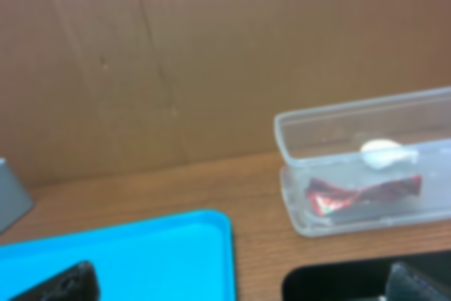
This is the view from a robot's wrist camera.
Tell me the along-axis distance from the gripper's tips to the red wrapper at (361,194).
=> 24.1 cm.
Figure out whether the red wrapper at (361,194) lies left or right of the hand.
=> Right.
